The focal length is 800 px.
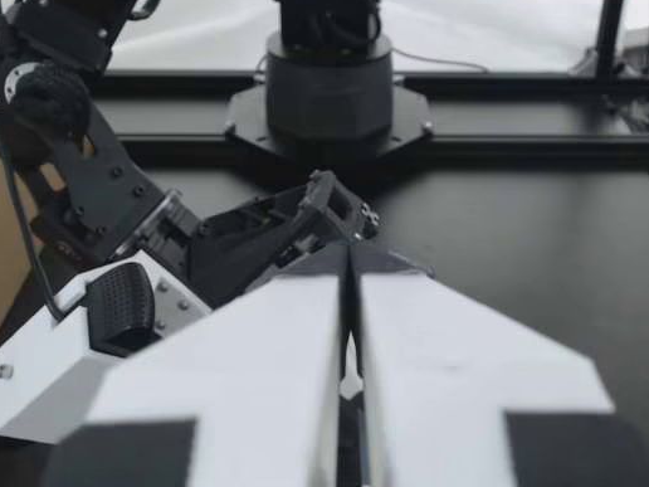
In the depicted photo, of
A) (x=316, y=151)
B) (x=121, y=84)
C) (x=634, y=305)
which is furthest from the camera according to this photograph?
(x=121, y=84)

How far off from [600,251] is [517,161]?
5.99 inches

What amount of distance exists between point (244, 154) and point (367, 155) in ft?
0.395

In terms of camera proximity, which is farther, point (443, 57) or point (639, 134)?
point (443, 57)

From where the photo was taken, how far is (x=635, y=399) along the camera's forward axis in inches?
19.50

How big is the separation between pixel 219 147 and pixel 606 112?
0.413 m

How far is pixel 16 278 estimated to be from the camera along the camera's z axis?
59.0cm

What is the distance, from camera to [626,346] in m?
0.536

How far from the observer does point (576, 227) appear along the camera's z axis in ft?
2.158

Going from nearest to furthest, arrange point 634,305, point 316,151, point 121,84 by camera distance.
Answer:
point 634,305, point 316,151, point 121,84

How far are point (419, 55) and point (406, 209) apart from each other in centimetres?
33.8

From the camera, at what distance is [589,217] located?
0.671 m

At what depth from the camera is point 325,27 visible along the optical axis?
688mm

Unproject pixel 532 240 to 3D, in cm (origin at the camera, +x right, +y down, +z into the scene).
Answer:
(16.8, -0.2, 64.2)

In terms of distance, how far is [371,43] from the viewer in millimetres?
711

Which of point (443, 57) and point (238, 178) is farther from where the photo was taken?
point (443, 57)

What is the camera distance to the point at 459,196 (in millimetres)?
701

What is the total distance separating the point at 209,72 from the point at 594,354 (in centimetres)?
55.3

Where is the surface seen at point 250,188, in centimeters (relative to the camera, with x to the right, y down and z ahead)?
(-6.5, -4.9, 71.8)

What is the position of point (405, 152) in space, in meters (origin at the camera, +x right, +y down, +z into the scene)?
(0.076, -0.085, 0.749)

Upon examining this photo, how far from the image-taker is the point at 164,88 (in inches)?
35.42

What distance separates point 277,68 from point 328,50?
0.169ft

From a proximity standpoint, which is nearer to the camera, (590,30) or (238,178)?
(238,178)
